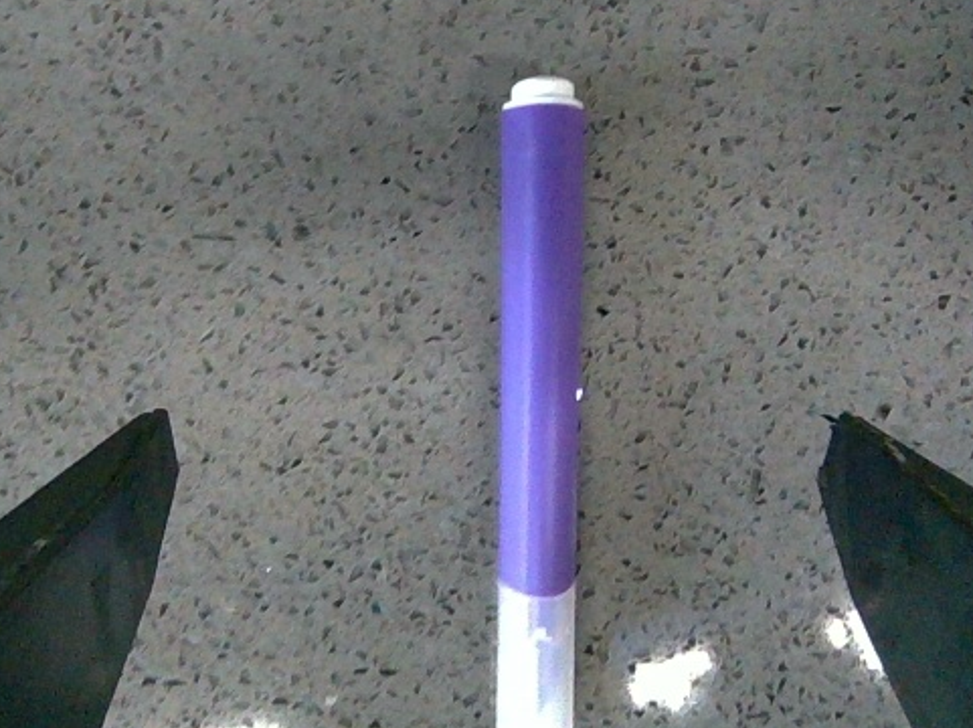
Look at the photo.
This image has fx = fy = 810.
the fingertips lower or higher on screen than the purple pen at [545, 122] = lower
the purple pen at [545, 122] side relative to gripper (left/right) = right
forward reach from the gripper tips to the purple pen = 7 cm
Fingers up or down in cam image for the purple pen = up
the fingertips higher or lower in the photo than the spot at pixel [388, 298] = lower
